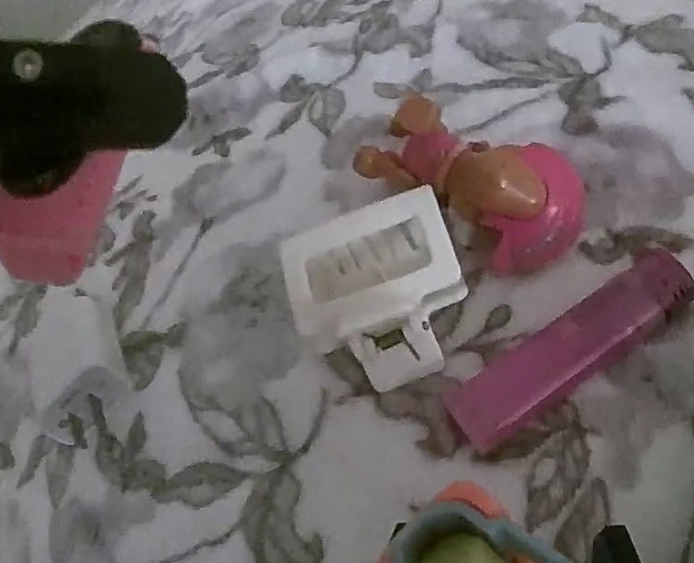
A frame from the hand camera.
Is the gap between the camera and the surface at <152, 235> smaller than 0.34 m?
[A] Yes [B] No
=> [A] Yes
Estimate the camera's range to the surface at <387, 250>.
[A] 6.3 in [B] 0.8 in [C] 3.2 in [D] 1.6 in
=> [A] 6.3 in
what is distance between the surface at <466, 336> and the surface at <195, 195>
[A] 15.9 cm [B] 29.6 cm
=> [A] 15.9 cm
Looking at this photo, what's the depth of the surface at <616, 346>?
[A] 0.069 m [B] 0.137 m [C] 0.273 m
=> [B] 0.137 m
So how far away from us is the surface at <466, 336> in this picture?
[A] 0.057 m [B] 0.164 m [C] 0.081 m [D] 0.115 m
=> [B] 0.164 m
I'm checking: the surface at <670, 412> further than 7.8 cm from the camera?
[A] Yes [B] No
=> [A] Yes
